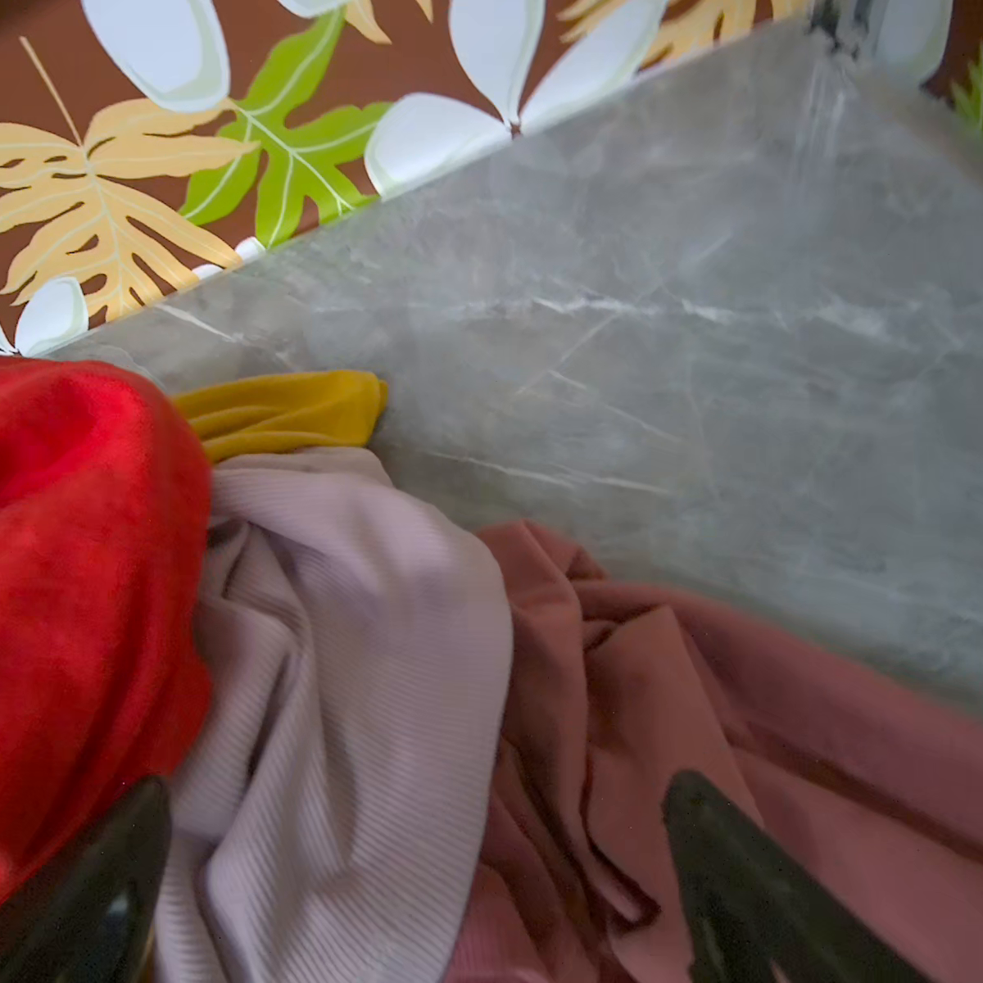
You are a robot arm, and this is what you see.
(1) how much left or right till im lined up with the rose cloth seen at (822, 748)
[m] Roughly is fine.
Solution: Estimate: 0.12 m right.
(2) How much reach is still needed along the approach axis to get level with the rose cloth seen at (822, 748)? [m] Roughly is fine.
Solution: Looks like 0.05 m.
